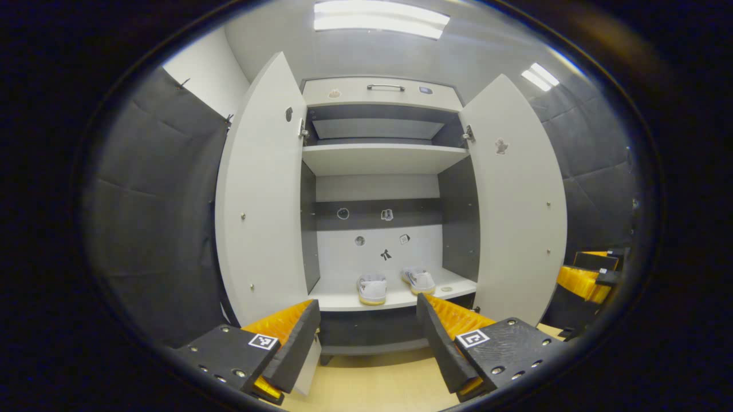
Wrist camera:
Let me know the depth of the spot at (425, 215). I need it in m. 0.755 meters
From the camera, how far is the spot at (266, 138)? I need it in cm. 25.2 centimeters
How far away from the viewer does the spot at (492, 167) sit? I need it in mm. 394 millimeters
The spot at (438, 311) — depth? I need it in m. 0.110 meters
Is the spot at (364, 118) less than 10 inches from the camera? No
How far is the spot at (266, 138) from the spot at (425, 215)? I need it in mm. 678 millimeters
